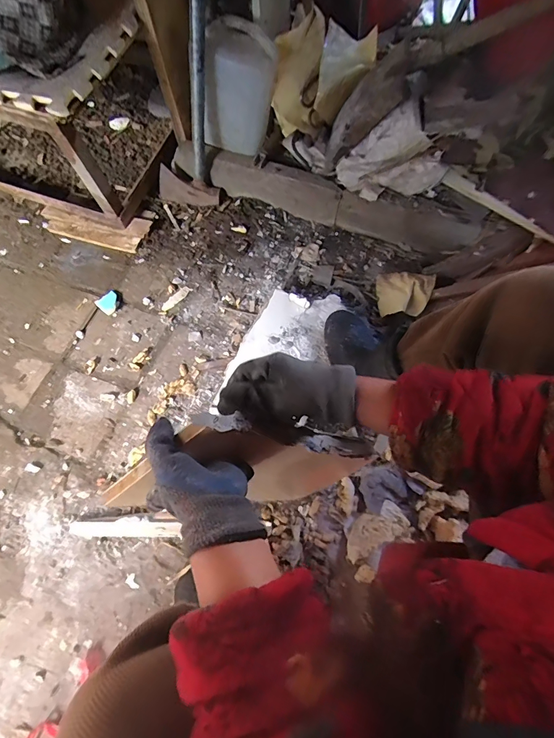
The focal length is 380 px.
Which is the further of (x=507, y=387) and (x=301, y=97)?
(x=301, y=97)

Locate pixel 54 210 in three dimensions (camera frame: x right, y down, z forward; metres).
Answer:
(-0.623, -0.443, 1.051)

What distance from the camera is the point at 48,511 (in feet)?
2.45

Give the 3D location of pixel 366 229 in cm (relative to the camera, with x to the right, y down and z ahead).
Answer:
(24.9, -39.0, 104.9)

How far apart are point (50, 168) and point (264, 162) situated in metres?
0.67

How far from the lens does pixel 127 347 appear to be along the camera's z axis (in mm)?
912

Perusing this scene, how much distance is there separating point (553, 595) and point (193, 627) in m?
0.22

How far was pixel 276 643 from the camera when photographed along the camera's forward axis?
25.3cm

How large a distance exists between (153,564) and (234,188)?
0.96 meters

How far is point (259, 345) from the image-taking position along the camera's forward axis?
2.817 ft

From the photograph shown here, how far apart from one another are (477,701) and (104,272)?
1074 mm

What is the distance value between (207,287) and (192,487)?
73.7cm

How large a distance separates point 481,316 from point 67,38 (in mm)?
902

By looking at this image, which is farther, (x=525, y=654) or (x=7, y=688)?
(x=7, y=688)

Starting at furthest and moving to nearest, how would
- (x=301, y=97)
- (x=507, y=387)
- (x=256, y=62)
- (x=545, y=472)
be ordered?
1. (x=301, y=97)
2. (x=256, y=62)
3. (x=507, y=387)
4. (x=545, y=472)

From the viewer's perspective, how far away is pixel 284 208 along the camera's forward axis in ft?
3.50

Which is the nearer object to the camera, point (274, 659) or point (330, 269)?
point (274, 659)

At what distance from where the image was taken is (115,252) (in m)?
1.03

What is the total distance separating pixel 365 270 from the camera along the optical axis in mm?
1023

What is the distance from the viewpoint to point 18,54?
68.4 centimetres

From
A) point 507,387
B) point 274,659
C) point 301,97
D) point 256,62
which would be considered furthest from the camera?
point 301,97

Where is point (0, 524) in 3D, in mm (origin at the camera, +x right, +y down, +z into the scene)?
(-539, 303, 733)

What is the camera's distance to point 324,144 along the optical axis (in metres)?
1.00
